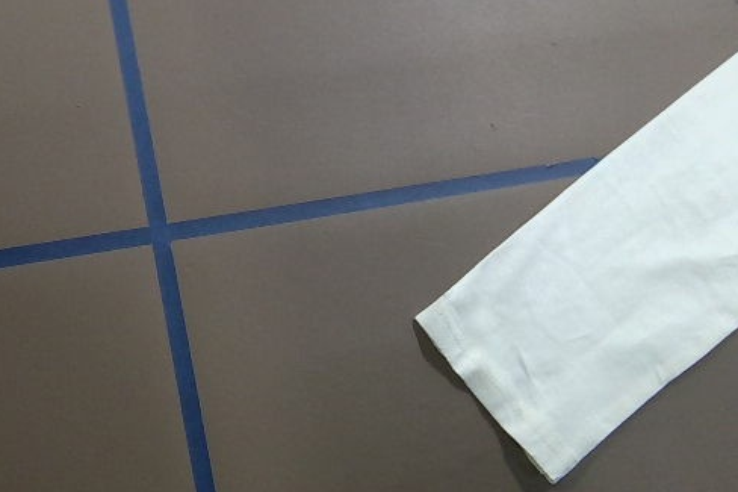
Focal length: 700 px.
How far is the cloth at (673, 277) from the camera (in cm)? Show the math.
Actual size ≈ 12.6 cm
Edges: (585, 174), (723, 336)
Size in pixels = sqrt((723 - 585)^2 + (336 - 174)^2) = 213 px
Distance from the camera = focal length * actual size / size in pixels = 700 * 12.6 / 213 = 41.4 cm
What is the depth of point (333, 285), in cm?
38.8
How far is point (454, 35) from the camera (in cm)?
42.1
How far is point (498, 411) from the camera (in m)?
0.389
